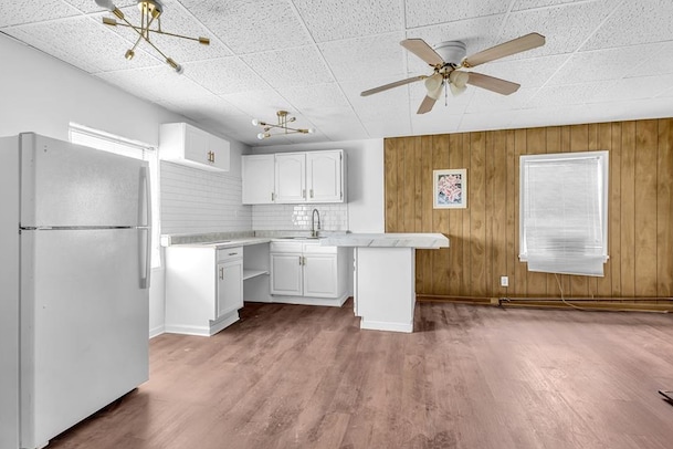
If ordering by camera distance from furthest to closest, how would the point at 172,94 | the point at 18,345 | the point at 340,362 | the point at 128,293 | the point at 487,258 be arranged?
the point at 487,258 → the point at 172,94 → the point at 340,362 → the point at 128,293 → the point at 18,345

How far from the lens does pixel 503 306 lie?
4549 millimetres

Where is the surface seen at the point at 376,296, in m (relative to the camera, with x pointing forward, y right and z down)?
(3.60, 0.43, 0.77)

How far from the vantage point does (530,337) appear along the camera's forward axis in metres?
3.35

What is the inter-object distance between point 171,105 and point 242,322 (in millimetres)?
2511

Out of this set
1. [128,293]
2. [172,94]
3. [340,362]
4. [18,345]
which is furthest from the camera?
[172,94]

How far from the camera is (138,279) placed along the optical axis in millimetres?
2310

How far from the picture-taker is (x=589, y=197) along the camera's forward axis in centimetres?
433

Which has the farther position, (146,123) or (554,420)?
(146,123)

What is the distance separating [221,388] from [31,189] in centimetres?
164

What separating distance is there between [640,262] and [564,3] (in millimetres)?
3853

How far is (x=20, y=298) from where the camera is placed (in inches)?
68.0

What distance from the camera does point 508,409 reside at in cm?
206

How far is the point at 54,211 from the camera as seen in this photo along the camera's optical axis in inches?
71.3

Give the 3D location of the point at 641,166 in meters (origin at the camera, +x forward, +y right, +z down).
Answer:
(4.21, 3.85, -0.73)

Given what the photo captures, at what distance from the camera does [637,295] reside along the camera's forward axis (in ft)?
14.0

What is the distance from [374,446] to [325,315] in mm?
2507

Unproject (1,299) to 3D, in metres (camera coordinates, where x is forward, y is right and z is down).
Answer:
(1.76, -1.69, 0.38)

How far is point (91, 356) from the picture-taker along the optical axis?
199cm

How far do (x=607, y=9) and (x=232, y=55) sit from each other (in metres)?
2.46

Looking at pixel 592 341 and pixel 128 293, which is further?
pixel 592 341

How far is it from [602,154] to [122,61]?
533cm
